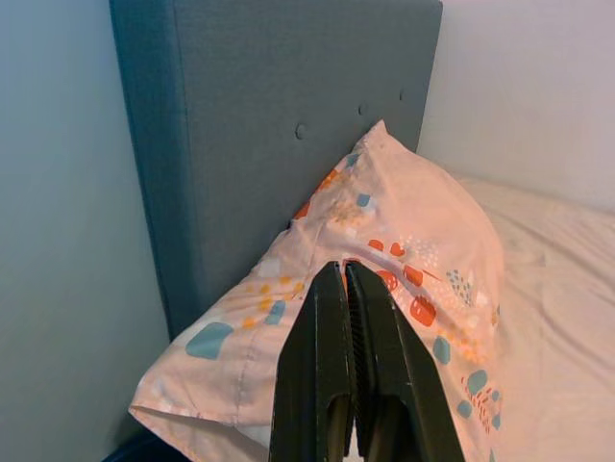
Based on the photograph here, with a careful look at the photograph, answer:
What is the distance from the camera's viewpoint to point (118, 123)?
1.375ft

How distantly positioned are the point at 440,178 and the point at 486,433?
1.403 ft

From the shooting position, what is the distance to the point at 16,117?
1.119 feet

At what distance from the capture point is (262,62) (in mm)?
450

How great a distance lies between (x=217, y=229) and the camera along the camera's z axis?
47.6 centimetres

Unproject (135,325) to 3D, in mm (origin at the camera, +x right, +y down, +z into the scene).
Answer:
(-241, 138, 535)

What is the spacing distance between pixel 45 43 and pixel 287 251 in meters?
0.334

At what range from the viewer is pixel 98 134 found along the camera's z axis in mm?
405

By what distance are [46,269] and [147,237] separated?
12.0 centimetres

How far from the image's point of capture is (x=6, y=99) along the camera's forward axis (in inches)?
13.01

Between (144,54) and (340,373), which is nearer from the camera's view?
(340,373)

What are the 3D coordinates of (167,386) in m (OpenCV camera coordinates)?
(-0.140, 0.158, 0.384)

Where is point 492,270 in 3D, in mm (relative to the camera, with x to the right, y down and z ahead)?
(279, 69, 597)

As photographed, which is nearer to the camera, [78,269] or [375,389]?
[375,389]

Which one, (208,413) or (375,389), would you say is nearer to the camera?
(375,389)

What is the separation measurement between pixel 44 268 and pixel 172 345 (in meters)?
0.154

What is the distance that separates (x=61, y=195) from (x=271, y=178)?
250mm

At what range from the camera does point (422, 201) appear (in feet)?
2.042

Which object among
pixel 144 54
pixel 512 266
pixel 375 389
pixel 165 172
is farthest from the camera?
pixel 512 266

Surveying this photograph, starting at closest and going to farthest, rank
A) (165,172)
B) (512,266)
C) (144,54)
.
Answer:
(144,54), (165,172), (512,266)

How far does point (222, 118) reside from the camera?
1.393 feet

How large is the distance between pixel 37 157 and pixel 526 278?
80.2 centimetres

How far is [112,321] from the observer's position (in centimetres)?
50.0
